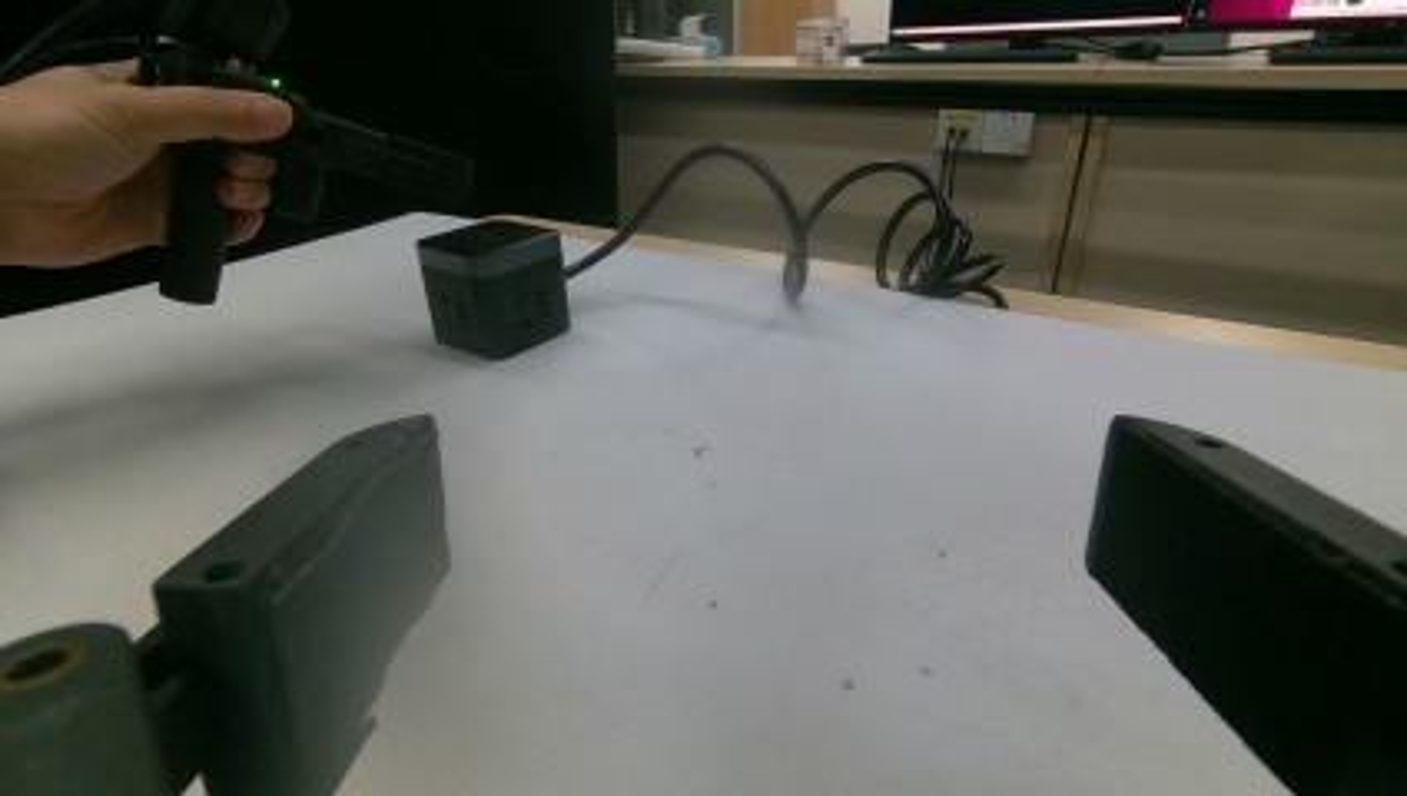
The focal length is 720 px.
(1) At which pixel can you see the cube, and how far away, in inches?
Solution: <492, 290>, 14.2 inches
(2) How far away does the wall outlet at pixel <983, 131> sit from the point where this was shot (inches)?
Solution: Depth: 53.2 inches.
